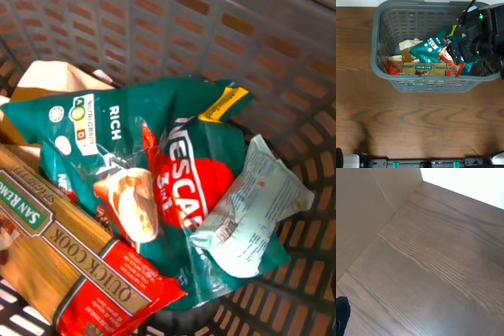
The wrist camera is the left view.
[request] Please determine how far apart the spot at pixel x=272, y=133 and the green Nescafe bag seen at x=181, y=177 are.
Options: 5.9 centimetres | 11.4 centimetres
[reply] 11.4 centimetres
[request] Estimate how far from the lens the tan packet seen at x=46, y=79 is.
Options: 7.4 centimetres | 74.6 centimetres | 34.5 centimetres | 16.0 centimetres
[reply] 34.5 centimetres
[request] Estimate how far from the lens the green Nescafe bag seen at x=181, y=177 is.
Options: 11.1 centimetres | 17.1 centimetres | 7.2 centimetres | 26.4 centimetres
[reply] 26.4 centimetres
[request] depth from camera for the spot at pixel x=43, y=111
Options: 106.9 centimetres | 23.8 centimetres | 50.4 centimetres | 11.2 centimetres
[reply] 23.8 centimetres
[request] What's the 3D distance the pale small sachet seen at x=250, y=210 to the tan packet seen at x=46, y=79?
Options: 26.5 centimetres | 9.8 centimetres | 16.1 centimetres
[reply] 26.5 centimetres
[request] What's the depth of the pale small sachet seen at x=250, y=210 in this frame?
Options: 24.4 centimetres | 11.5 centimetres
[reply] 24.4 centimetres
